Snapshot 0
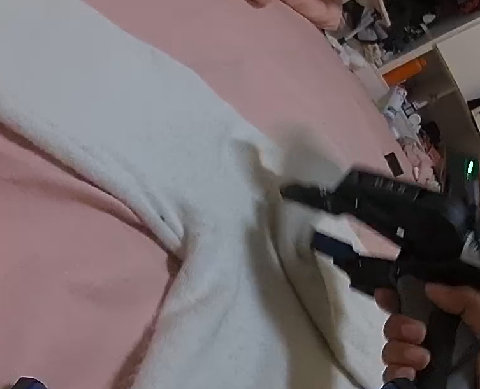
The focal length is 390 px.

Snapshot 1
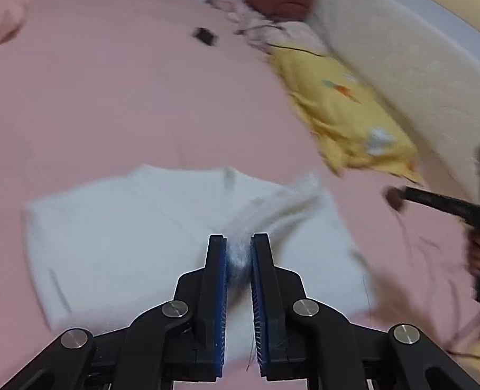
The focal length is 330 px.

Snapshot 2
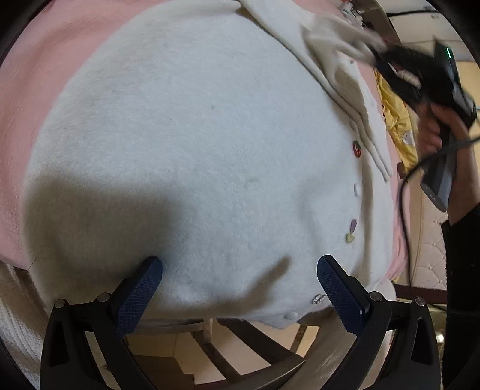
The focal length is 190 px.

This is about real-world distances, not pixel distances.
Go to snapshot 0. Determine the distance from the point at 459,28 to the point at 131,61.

1677 millimeters or so.

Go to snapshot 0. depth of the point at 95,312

155 millimeters or so.

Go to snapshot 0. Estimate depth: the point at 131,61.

The depth is 281 millimeters.

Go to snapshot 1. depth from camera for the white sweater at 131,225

It's 375 millimeters away.

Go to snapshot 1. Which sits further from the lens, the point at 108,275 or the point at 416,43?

My answer is the point at 416,43.

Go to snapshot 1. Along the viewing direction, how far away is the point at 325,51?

1247 millimeters.

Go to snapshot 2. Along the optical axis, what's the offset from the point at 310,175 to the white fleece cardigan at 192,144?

Estimated -52 millimeters.

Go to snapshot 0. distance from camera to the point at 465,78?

Approximately 1532 millimeters.

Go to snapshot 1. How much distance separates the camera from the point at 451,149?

Roughly 885 millimeters.

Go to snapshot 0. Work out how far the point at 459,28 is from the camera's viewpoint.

The camera is 1420 millimeters from the point at 459,28.

